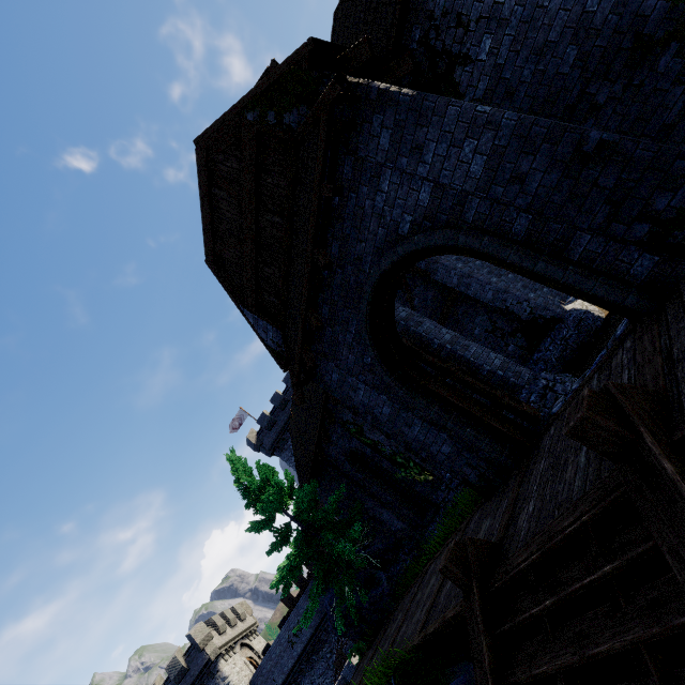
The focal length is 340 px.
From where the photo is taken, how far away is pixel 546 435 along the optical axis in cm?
573

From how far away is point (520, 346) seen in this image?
14.0 m

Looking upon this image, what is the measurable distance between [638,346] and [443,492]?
31.6ft

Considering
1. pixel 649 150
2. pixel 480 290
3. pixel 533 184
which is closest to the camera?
pixel 649 150

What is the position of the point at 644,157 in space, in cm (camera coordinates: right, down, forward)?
(326, -199, 369)

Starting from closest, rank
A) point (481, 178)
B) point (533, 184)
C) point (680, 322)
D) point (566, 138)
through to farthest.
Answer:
point (680, 322) < point (566, 138) < point (533, 184) < point (481, 178)

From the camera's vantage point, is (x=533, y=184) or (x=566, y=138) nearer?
(x=566, y=138)

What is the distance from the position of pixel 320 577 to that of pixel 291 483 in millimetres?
3731

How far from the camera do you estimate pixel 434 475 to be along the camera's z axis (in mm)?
11977

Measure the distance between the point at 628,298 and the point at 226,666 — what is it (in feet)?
143

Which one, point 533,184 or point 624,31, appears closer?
point 533,184

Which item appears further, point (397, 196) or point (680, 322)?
point (397, 196)

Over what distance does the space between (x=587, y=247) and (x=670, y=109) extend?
3.40m

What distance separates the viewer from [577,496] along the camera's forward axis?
3.32 m

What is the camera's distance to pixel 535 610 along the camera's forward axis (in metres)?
3.31

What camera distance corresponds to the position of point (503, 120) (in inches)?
168

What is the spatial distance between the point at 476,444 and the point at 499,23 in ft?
25.2

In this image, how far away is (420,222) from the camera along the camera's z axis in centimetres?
551

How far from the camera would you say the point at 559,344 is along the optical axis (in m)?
12.6

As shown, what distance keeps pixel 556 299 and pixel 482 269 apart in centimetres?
314

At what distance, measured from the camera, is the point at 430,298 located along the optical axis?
15.5 m

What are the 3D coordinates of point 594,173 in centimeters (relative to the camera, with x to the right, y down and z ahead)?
(294, -196, 399)

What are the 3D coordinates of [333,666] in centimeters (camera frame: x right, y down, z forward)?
(-82, 2920, 3089)
